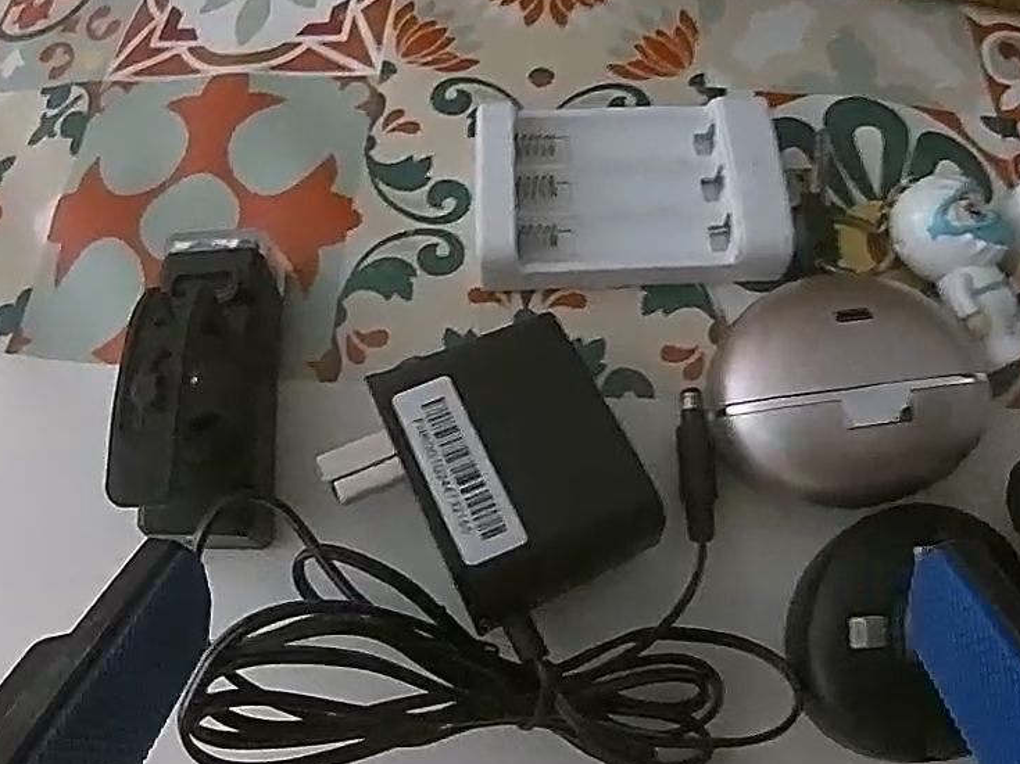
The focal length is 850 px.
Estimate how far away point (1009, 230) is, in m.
0.19
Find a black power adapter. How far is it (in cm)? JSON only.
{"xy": [534, 491], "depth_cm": 15.3}
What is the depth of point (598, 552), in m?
0.15
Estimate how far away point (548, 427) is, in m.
0.16
